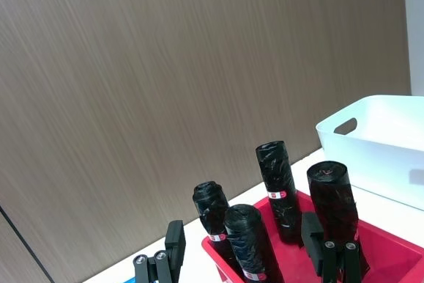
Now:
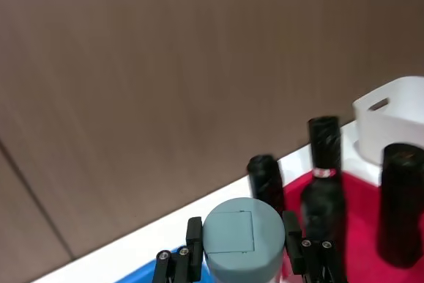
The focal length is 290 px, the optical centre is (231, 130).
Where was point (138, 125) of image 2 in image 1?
[113, 163]
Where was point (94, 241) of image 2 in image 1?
[79, 275]
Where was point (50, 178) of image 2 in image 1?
[34, 217]
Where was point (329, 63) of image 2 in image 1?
[295, 91]
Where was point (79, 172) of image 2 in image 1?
[61, 210]
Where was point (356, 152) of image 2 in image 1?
hidden
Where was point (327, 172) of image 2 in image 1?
[278, 194]
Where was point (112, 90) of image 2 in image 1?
[86, 135]
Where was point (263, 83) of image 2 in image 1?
[229, 116]
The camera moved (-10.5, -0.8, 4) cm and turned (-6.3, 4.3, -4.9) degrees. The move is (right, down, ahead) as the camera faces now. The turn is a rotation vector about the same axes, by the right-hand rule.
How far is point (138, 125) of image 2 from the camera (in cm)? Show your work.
In image 1: (113, 163)
Lens distortion: small
Without the rotation = (113, 163) rotated by (6.3, -4.3, 4.9) degrees = (86, 120)
Parallax in x = 86 - 138 = -52 px
Pixels from centre = 86 - 231 = -145 px
Depth = (focal length · move right - pixels from centre · move ahead) / parallax = (290 · (-10.5) - (-145) · 4) / (-52) = (-3045 - (-580)) / (-52) = -2465 / (-52) = 47.4 cm
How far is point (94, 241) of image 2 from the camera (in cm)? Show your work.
In image 1: (79, 275)
Lens distortion: small
Without the rotation = (79, 275) rotated by (6.3, -4.3, 4.9) degrees = (47, 228)
Parallax in x = 47 - 94 = -47 px
Pixels from centre = 47 - 231 = -184 px
Depth = (focal length · move right - pixels from centre · move ahead) / parallax = (290 · (-10.5) - (-184) · 4) / (-47) = (-3045 - (-736)) / (-47) = -2309 / (-47) = 49.1 cm
